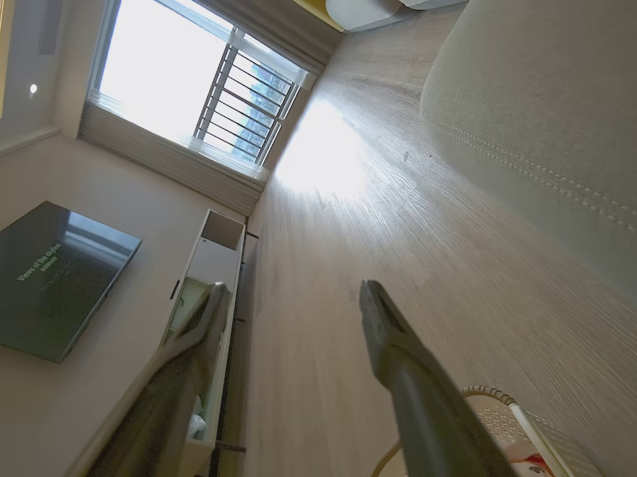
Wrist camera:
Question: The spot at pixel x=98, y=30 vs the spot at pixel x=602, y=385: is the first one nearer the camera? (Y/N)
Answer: N

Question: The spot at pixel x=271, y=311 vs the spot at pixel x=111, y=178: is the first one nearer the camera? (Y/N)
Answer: Y

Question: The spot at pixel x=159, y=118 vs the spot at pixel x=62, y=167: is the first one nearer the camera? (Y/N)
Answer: N

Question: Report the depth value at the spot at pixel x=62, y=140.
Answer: Roughly 3.00 m from the viewpoint.

